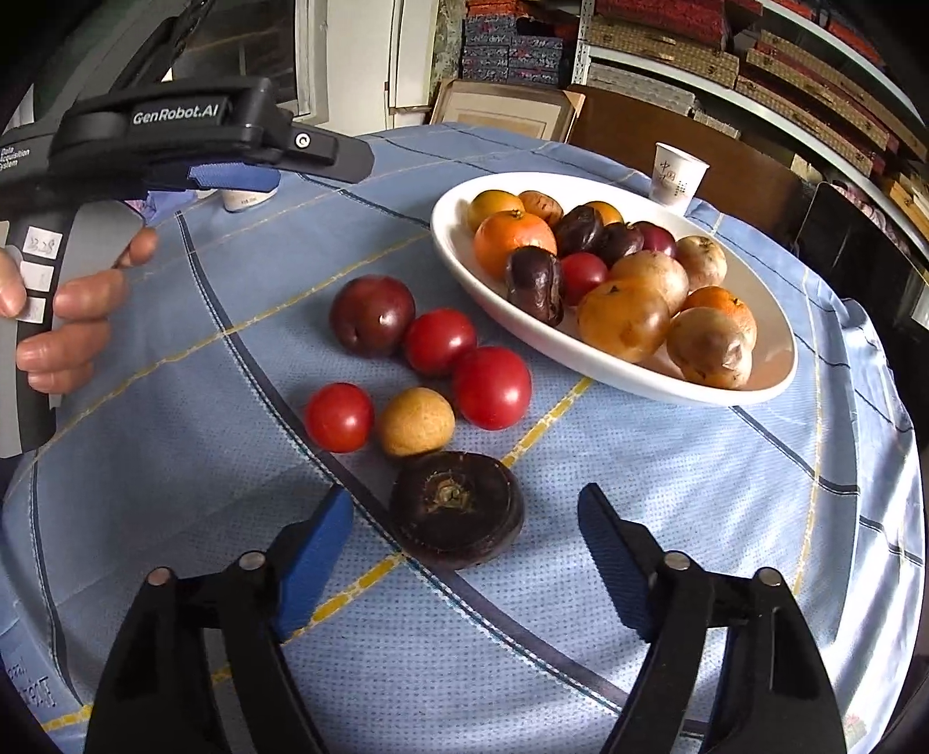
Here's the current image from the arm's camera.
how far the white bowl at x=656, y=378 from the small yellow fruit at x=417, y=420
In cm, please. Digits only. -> 8.7
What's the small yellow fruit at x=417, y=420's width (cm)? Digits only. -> 2.7
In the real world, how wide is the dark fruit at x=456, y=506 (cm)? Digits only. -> 4.0
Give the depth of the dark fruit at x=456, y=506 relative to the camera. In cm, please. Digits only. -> 10.4
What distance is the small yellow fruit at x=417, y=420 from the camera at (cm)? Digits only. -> 12.0
